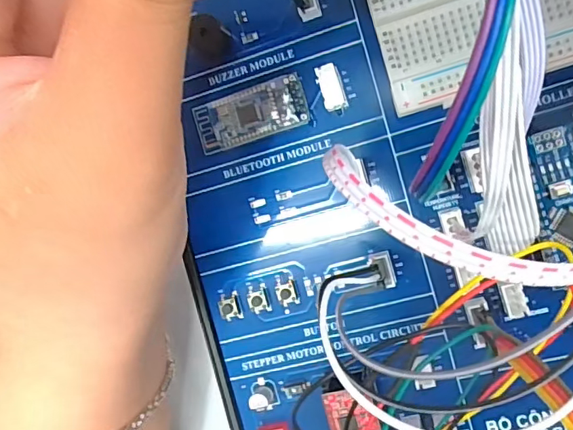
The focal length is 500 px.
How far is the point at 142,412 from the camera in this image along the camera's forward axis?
15.8cm

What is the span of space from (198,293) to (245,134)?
5.7 cm

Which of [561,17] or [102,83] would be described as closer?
[102,83]

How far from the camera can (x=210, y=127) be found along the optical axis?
0.166m

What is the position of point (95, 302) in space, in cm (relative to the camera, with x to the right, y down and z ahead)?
(-4.1, 1.9, 11.2)

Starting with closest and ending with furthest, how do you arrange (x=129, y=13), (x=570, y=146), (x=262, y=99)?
(x=129, y=13) < (x=570, y=146) < (x=262, y=99)

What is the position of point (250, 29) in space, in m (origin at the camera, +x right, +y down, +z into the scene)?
(-0.012, -0.060, 0.162)

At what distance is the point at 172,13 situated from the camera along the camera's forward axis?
0.288 feet

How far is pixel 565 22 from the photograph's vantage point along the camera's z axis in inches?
5.25

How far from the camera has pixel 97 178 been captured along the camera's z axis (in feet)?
0.301

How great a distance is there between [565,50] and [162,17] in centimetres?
11.0

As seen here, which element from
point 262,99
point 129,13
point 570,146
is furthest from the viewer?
point 262,99

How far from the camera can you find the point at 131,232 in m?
0.101

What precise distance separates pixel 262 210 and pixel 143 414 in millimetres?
73

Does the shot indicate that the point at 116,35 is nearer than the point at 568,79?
Yes

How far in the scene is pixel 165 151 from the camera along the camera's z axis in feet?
0.320

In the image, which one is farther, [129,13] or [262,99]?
[262,99]

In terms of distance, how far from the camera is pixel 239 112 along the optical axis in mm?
162

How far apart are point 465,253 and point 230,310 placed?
11.0 centimetres

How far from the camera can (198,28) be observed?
0.156 m

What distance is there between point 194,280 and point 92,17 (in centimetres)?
10.6

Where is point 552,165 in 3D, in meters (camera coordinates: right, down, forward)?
(0.074, -0.014, 0.134)
